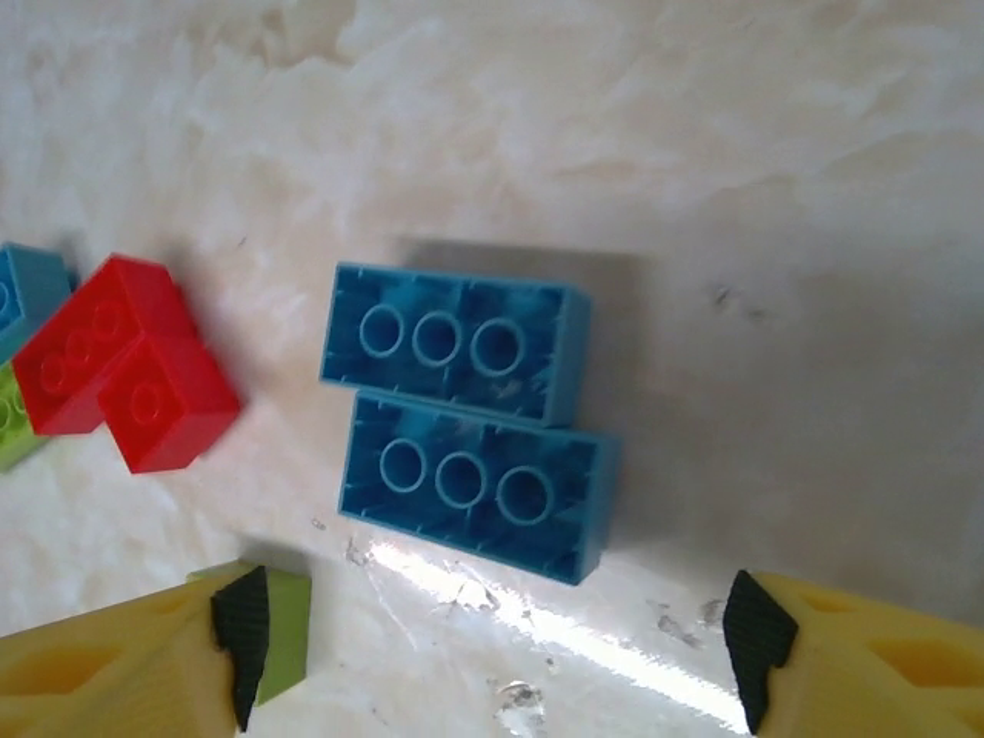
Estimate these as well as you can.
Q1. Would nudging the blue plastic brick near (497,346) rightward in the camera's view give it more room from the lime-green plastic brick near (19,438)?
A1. yes

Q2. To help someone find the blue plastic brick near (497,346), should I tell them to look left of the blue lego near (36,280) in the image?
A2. no

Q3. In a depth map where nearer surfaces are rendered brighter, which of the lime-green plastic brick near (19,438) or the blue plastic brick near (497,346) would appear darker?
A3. the lime-green plastic brick

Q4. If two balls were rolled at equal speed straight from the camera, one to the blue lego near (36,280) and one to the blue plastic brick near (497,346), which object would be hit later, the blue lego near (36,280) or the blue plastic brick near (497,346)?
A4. the blue lego

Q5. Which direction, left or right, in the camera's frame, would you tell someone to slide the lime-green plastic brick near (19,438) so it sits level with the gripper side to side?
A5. right

